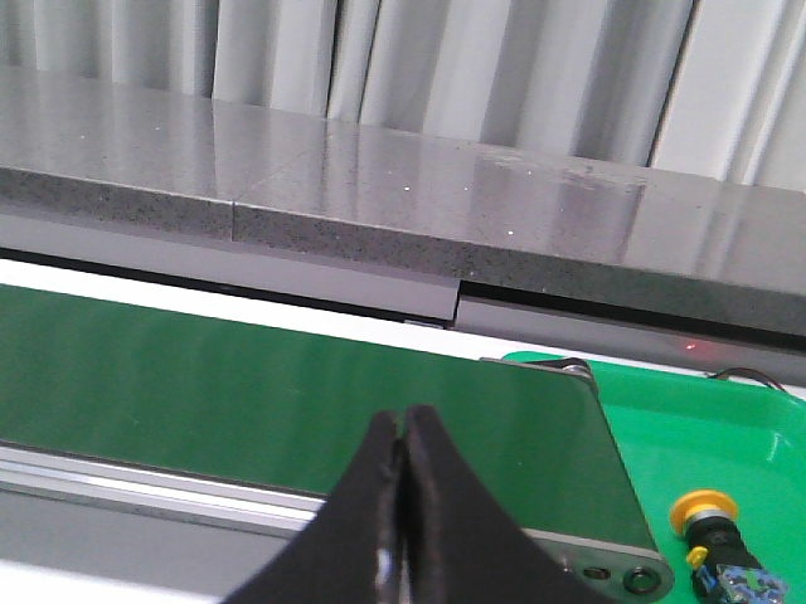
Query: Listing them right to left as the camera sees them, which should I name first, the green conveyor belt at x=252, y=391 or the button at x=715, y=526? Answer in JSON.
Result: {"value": "the button"}
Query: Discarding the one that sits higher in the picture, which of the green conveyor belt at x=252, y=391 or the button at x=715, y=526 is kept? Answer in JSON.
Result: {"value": "the button"}
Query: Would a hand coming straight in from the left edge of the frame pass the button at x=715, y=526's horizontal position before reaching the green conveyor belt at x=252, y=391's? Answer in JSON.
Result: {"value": "no"}
